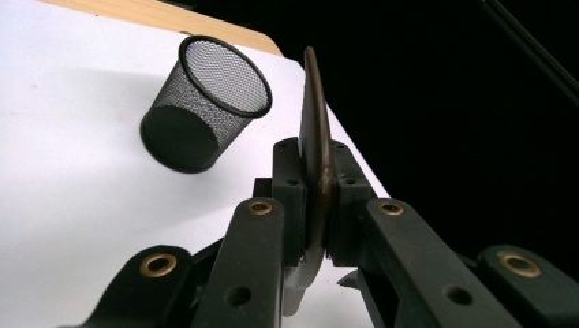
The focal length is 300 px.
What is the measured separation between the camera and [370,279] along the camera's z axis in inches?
3.03

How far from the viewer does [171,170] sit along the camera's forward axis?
0.927 ft

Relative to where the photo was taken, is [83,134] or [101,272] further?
[83,134]

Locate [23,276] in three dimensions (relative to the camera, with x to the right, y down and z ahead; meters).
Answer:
(-0.158, 0.067, 0.175)

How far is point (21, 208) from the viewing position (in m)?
0.191

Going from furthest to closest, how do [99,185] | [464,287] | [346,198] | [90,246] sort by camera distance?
[99,185]
[90,246]
[346,198]
[464,287]

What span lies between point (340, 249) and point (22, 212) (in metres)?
0.215

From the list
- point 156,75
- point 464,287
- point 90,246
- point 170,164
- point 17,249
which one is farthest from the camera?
point 156,75

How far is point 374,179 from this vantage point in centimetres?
56.2

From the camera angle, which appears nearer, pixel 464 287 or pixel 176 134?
pixel 464 287

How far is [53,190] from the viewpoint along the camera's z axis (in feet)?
0.686

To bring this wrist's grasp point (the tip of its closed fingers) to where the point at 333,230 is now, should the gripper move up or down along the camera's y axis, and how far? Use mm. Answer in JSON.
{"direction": "down", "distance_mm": 18}

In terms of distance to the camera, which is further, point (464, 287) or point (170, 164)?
point (170, 164)

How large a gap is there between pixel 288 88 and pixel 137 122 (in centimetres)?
31.0

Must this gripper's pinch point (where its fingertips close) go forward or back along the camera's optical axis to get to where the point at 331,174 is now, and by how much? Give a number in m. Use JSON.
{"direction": "back", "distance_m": 0.025}

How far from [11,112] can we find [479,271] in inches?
11.75

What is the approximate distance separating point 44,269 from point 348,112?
3.975 ft

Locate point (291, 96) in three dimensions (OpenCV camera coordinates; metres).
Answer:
(0.004, -0.121, 0.529)

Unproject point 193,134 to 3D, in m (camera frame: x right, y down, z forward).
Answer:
(-0.082, -0.025, 0.253)

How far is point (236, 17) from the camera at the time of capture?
142.8cm

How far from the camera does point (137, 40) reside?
0.351 m

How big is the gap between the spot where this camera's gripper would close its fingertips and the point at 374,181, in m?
0.469

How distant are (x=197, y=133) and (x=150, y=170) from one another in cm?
5.9

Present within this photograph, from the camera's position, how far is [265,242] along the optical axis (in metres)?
0.064

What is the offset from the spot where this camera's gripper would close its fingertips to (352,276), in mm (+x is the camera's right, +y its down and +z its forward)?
(37, 81, 107)

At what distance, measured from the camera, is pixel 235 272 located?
0.181 ft

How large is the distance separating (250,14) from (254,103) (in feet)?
4.362
